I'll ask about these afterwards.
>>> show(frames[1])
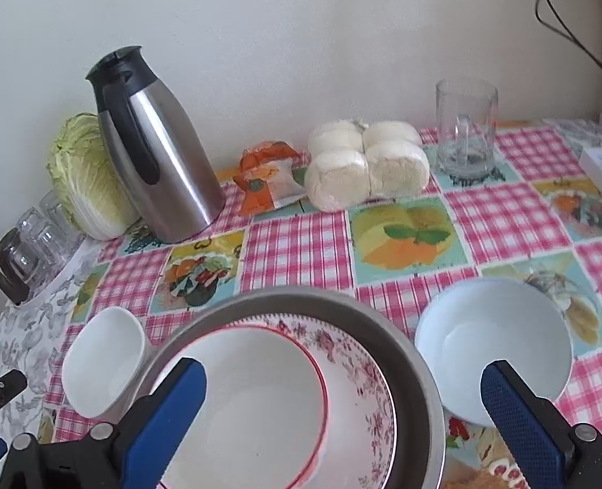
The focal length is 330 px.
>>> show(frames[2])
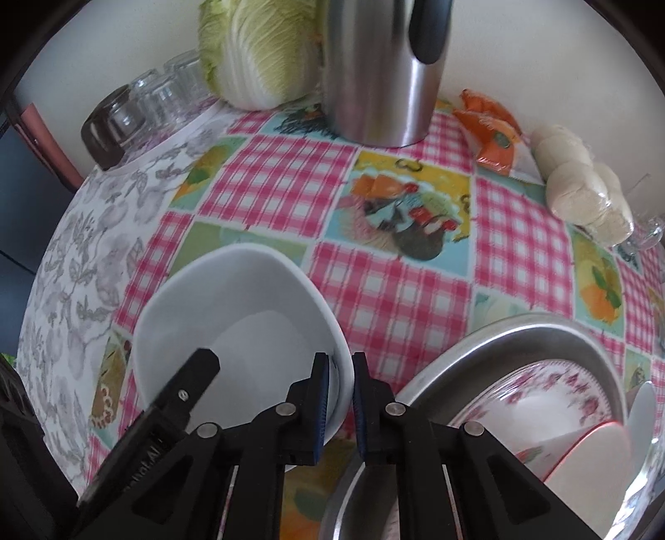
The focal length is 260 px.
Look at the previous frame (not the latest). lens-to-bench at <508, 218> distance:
0.323 meters
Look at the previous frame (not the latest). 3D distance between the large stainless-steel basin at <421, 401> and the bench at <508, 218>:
0.256 meters
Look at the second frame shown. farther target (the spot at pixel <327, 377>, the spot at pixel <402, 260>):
the spot at pixel <402, 260>
